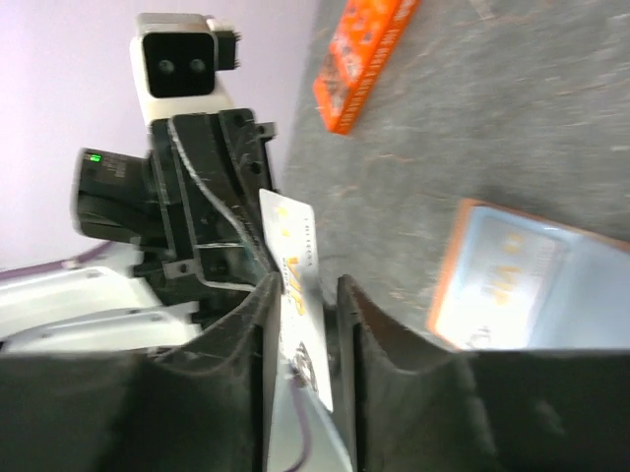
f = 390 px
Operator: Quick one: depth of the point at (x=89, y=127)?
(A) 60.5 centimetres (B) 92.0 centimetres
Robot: (A)
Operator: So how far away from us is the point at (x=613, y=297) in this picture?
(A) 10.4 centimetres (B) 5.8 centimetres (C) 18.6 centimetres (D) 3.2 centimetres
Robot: (C)
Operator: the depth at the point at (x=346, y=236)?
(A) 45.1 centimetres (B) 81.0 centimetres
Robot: (A)
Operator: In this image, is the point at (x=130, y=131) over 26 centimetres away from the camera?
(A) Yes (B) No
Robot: (A)
